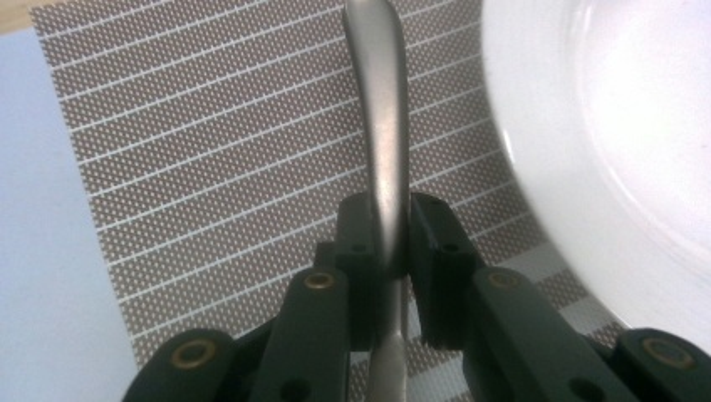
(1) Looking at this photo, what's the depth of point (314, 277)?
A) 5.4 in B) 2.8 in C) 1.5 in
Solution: B
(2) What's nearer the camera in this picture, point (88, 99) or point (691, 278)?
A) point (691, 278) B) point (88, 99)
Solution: A
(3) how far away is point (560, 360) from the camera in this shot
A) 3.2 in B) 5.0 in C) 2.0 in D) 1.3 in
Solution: C
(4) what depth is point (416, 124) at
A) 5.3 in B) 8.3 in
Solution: A
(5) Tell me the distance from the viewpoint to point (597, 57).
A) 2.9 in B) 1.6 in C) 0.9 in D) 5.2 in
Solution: D
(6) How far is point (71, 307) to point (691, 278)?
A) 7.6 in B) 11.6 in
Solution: A
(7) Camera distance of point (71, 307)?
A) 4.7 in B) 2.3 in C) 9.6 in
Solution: A
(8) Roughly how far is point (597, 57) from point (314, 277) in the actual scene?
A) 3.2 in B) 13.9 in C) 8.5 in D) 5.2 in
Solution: D
